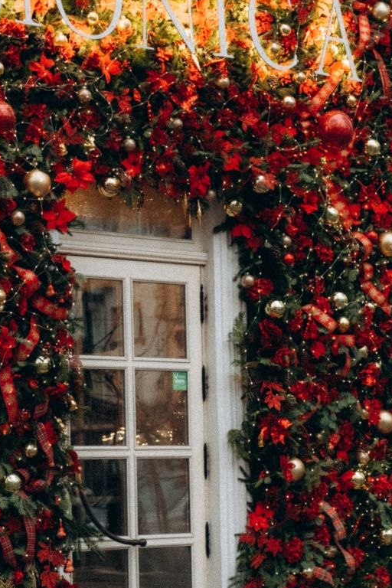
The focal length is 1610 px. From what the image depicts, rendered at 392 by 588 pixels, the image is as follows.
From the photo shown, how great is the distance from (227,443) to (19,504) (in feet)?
5.17

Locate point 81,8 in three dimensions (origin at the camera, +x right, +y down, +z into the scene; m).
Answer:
(-0.56, -1.39, 7.83)

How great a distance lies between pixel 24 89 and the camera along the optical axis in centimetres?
754

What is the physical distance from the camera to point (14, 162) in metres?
7.42

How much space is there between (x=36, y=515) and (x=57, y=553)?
0.71 feet

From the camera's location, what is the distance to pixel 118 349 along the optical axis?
323 inches

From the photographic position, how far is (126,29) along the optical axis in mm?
7967

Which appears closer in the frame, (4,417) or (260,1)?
(4,417)

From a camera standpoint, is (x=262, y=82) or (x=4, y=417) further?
(x=262, y=82)

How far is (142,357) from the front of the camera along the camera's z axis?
8283 mm

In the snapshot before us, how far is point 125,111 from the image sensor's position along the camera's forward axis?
25.9ft

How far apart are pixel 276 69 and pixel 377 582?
9.21 ft

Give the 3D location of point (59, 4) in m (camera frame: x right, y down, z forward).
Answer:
(-0.65, -1.38, 7.64)

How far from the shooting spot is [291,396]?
8388mm

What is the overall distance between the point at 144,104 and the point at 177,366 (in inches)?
54.6

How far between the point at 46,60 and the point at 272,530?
2.72 metres

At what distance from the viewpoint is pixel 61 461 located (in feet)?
24.4

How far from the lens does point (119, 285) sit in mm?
8242

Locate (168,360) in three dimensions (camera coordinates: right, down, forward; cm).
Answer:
(-15, 35, 839)

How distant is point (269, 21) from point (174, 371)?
1.96 meters
